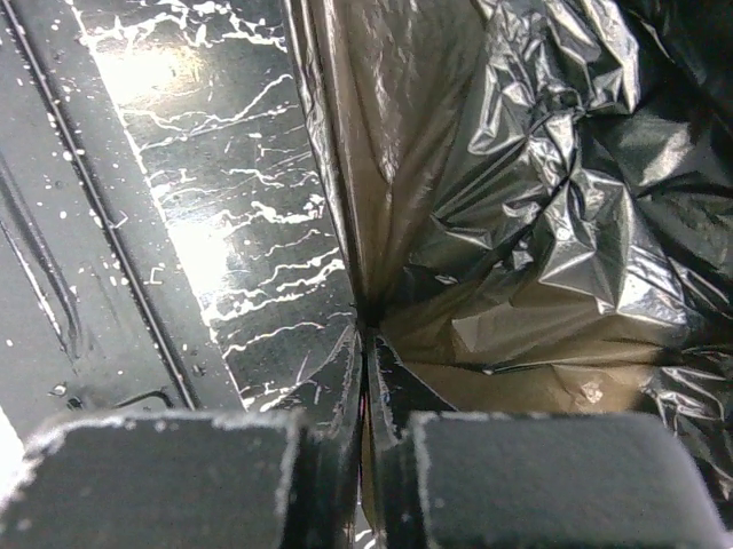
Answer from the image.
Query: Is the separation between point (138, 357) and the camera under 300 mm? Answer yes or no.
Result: No
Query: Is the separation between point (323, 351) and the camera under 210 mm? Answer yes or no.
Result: No
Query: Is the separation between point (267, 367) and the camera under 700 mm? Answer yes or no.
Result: Yes
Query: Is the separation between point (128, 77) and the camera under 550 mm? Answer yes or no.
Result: Yes
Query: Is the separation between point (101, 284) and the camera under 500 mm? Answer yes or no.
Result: Yes
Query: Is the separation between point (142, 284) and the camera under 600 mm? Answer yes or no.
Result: Yes
